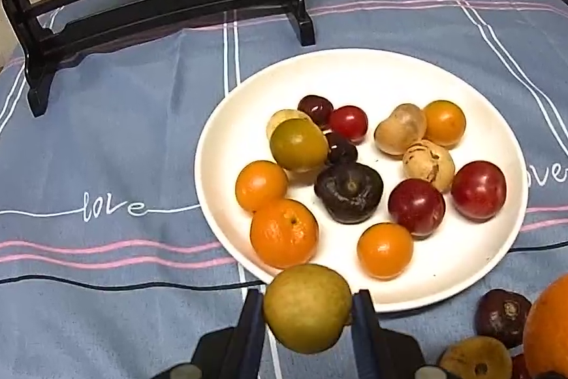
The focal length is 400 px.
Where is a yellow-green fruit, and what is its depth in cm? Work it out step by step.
Position in the image: (307, 300)
Endpoints: (286, 346), (326, 267)
Span in pixels = √((326 − 286)² + (346 − 267)²) = 89 px
Real span ≈ 2.5 cm
Distance from the camera = focal length × real span ÷ span in pixels = 400 × 2.5 ÷ 89 = 11.2 cm
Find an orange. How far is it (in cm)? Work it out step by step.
Position in the image: (282, 232)
Endpoints: (251, 244), (317, 222)
Span in pixels = √((317 − 251)² + (244 − 222)²) = 70 px
Real span ≈ 4.3 cm
Distance from the camera = focal length × real span ÷ span in pixels = 400 × 4.3 ÷ 70 = 24.6 cm
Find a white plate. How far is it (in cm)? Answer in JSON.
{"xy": [463, 250], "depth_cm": 26.4}
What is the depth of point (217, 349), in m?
0.091
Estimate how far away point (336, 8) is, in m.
0.472
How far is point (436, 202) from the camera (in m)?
0.257
